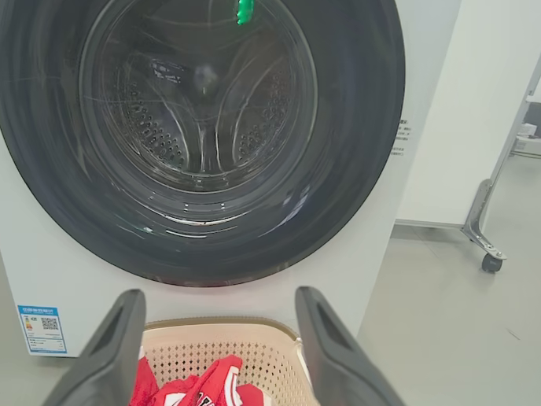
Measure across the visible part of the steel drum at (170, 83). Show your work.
Real span ≈ 29.9 cm
Opposite edges: (82, 91), (313, 72)
Span in pixels = sqrt((313 - 82)^2 + (91 - 72)^2) = 232 px
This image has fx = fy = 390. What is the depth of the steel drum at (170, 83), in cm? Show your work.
Depth = focal length * real span / span in pixels = 390 * 29.9 / 232 = 50.3 cm
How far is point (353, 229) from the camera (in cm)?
57.3
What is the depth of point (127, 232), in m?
0.562
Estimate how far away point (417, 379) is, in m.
0.707
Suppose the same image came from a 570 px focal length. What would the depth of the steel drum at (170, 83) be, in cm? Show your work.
Depth = focal length * real span / span in pixels = 570 * 29.9 / 232 = 73.5 cm
